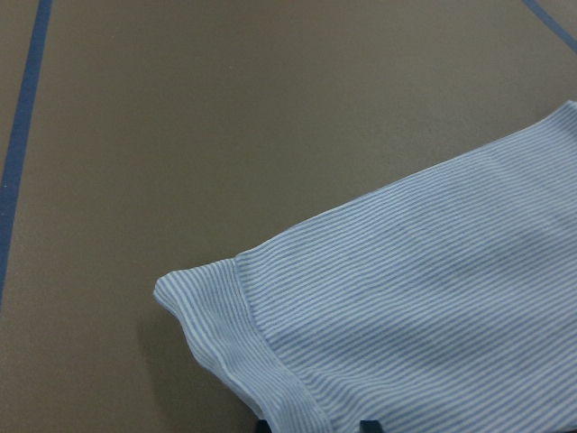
**Question:** closest to cam between point 174,194 and point 480,32?
**Answer:** Point 174,194, it seems.

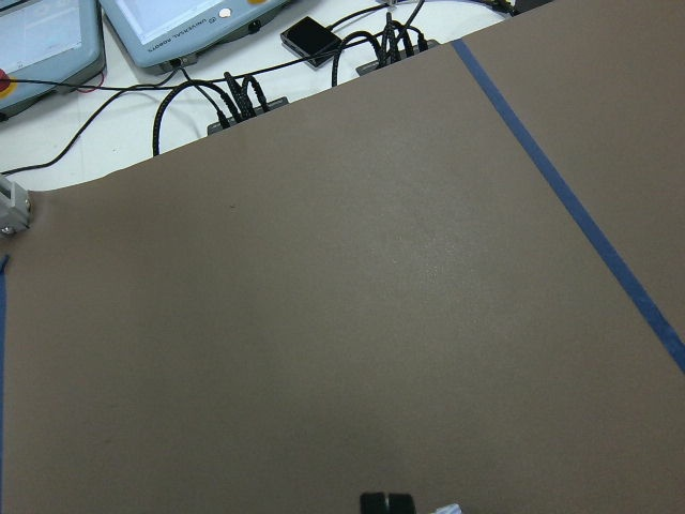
**Question:** closest to cam between point 552,213 and point 628,435?
**Answer:** Point 628,435, it seems.

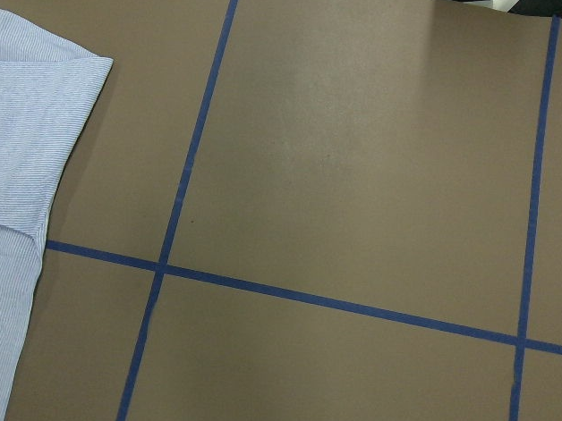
**Question:** closest to cam between point 206,401 and point 416,57?
**Answer:** Point 206,401, it seems.

